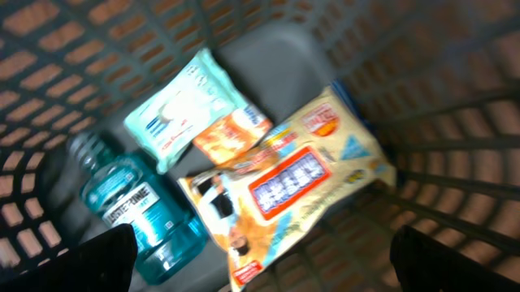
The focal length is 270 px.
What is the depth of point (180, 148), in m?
0.271
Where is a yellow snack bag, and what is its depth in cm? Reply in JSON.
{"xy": [262, 198], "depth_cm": 26.3}
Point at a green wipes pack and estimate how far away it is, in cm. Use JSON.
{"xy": [199, 97], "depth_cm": 26.8}
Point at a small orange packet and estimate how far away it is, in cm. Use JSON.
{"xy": [230, 137], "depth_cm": 27.9}
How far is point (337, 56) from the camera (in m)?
0.293
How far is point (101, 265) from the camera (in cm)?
7.8
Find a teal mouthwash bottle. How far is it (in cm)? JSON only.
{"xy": [125, 195], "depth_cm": 26.7}
